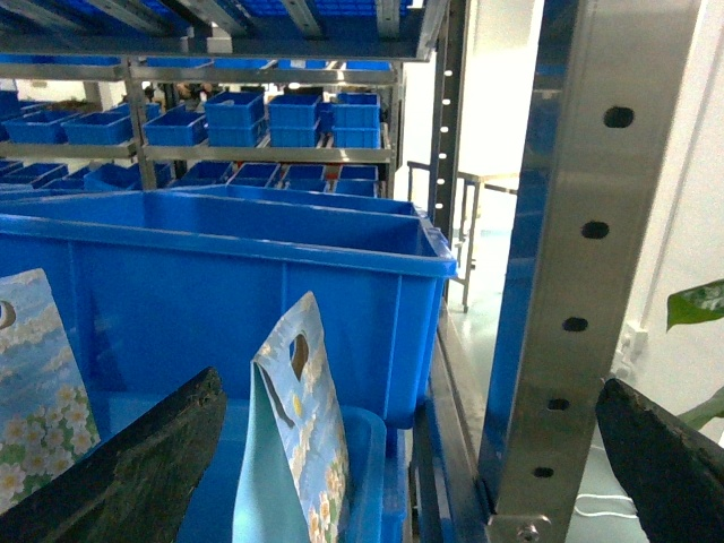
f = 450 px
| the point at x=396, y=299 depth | 0.380m |
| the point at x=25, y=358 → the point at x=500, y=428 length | 0.325m |
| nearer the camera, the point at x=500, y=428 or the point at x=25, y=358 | the point at x=500, y=428 |
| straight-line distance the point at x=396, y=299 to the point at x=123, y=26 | 0.853m |
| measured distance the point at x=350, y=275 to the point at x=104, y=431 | 0.255m |
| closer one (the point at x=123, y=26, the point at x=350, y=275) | the point at x=350, y=275 |
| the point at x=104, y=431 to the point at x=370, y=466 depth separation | 0.053m |
